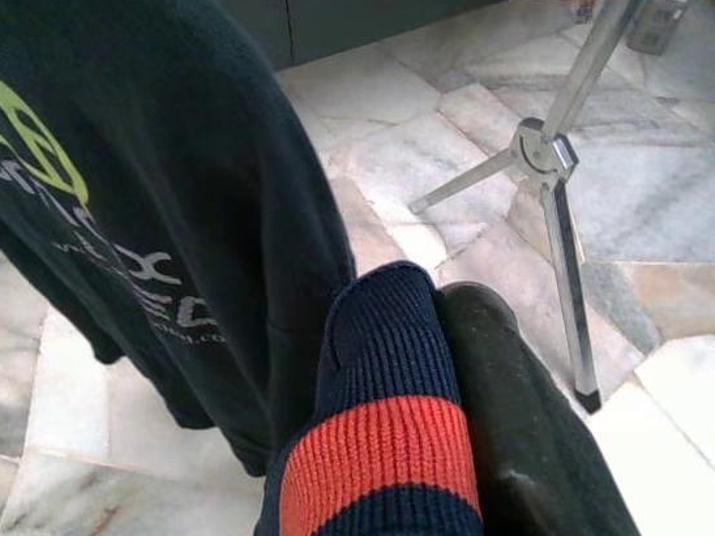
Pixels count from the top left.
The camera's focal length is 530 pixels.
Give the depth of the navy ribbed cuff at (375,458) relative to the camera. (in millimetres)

Its depth is about 57 mm.

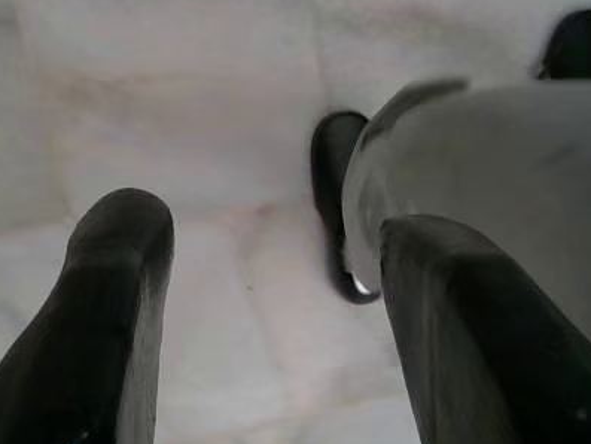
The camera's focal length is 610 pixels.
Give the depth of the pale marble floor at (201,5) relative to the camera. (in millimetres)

Its depth is about 556 mm.

